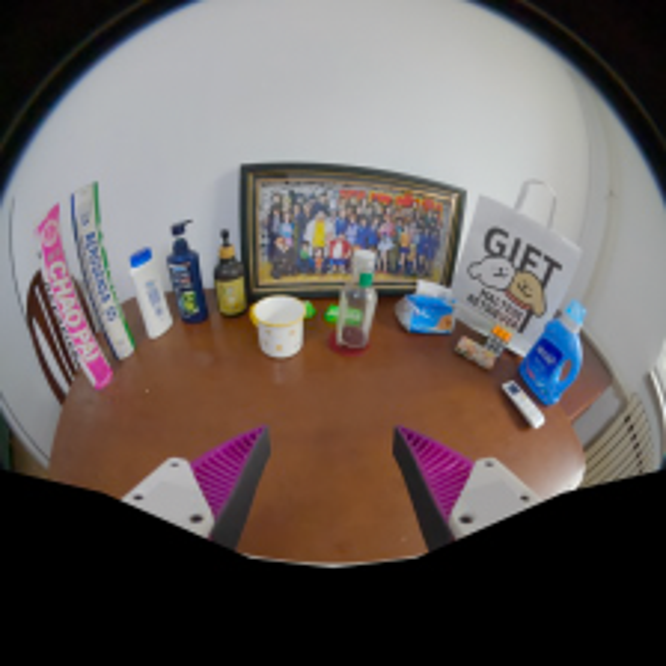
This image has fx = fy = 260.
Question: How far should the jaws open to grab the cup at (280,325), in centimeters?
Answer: roughly 8.0 cm

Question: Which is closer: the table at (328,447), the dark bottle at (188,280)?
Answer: the table

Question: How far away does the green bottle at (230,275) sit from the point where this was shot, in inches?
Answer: roughly 20.3 in

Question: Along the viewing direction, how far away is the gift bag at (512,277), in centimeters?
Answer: roughly 51.4 cm

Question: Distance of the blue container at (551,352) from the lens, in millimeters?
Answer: roughly 417 mm

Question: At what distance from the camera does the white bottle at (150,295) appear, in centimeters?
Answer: roughly 44.5 cm

